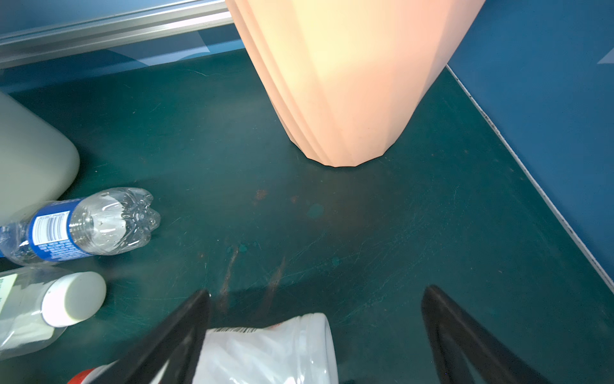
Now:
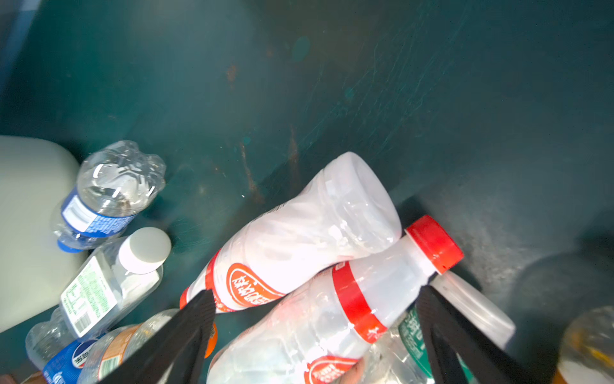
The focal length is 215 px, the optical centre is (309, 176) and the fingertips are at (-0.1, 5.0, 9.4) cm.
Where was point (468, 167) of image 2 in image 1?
[401, 375]
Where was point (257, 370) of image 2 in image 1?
out of view
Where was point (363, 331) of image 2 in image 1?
out of view
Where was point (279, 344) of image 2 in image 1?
out of view
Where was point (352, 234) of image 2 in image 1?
out of view
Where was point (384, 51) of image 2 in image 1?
[368, 247]
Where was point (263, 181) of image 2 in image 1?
[236, 292]
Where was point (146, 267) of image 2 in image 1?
[61, 320]
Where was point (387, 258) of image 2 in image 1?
out of view
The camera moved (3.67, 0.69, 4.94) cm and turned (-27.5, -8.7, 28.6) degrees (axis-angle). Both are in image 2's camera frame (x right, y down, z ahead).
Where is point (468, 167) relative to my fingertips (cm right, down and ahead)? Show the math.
Match in image 1: (401, 375)
Lens distortion: small, but non-square pixels can throw off triangulation
Depth: about 14.0 cm
Right of the camera = (x - centre x) * depth / focal length = (468 - 309) * 14.0 / 215 = 10.4 cm
Down from the camera = (y - centre y) * depth / focal length = (167 - 176) * 14.0 / 215 = -0.6 cm
Offset = (right, down, depth) - fingertips = (10.4, -0.6, 14.0) - (-0.1, 5.0, 9.4) = (10.5, -5.6, 4.6) cm
Is that point where the fingertips would close? no
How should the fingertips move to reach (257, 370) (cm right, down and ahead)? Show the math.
Match in image 1: out of view, so can't triangulate
Depth: about 14.8 cm
Right of the camera: about -3.6 cm
Down from the camera: about 12.5 cm
Offset = (right, down, depth) - fingertips = (-3.6, 12.5, 14.8) - (-0.1, 5.0, 9.4) = (-3.5, 7.5, 5.4) cm
Is that point where the fingertips would close? no
